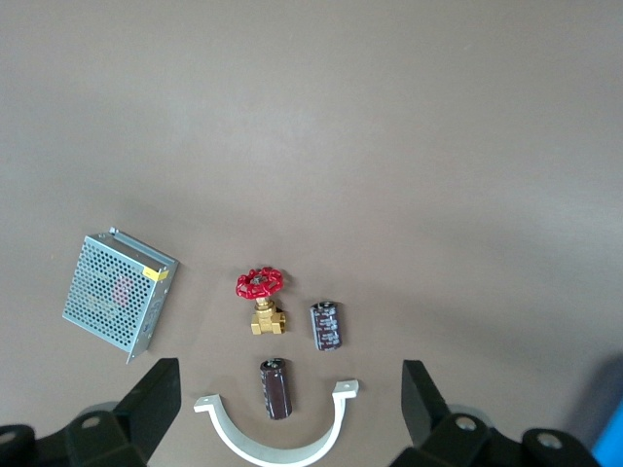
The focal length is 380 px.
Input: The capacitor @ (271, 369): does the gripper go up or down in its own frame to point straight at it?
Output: In the gripper's own frame, the vertical direction toward the capacitor @ (271, 369) is down.
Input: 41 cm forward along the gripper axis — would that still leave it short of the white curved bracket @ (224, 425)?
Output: no
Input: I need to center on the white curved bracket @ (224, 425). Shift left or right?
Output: Left, I think.
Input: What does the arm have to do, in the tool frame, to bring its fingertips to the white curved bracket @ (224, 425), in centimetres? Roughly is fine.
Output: You'd move 10 cm to the left, 19 cm down and 27 cm forward.
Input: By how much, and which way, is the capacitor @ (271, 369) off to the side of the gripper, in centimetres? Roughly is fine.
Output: About 4 cm to the left.
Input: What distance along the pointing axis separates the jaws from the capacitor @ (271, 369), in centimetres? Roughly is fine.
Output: The capacitor @ (271, 369): 25 cm.
